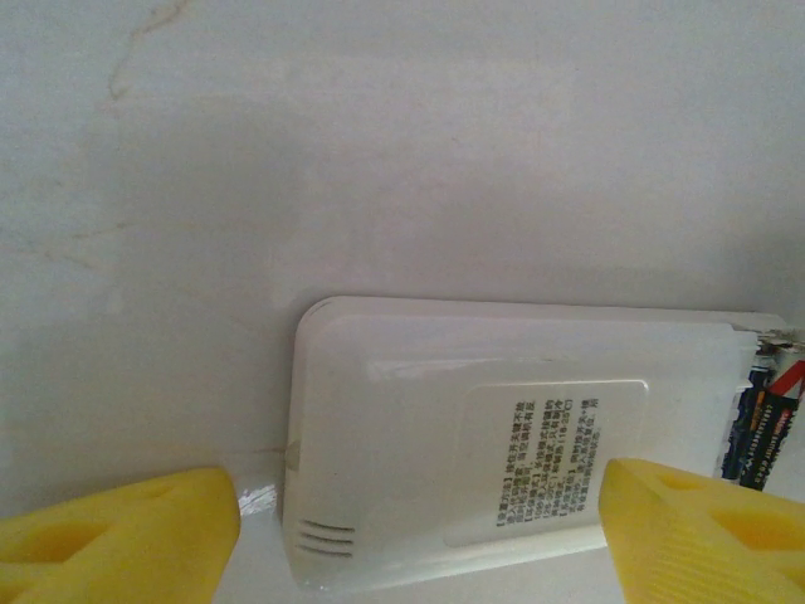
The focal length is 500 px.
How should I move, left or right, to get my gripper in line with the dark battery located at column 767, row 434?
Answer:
right
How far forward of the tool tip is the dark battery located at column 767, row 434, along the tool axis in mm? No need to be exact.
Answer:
21 millimeters
